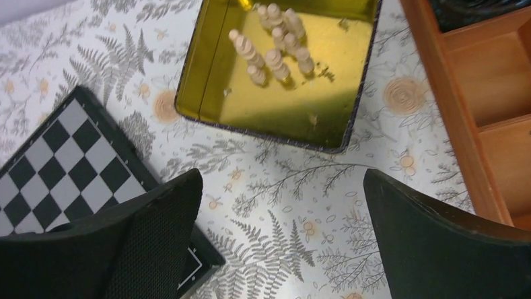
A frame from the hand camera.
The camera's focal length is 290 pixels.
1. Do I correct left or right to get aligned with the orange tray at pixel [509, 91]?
Looks like right.
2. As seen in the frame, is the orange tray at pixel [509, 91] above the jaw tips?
Yes.
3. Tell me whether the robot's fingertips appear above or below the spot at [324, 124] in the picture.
In the picture, the robot's fingertips are below the spot at [324, 124].
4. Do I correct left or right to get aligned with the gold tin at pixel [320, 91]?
Looks like right.
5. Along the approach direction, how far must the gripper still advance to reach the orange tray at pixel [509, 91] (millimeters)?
Roughly 126 mm ahead of the tips.
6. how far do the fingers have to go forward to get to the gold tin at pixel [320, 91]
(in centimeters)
15.6 cm more.
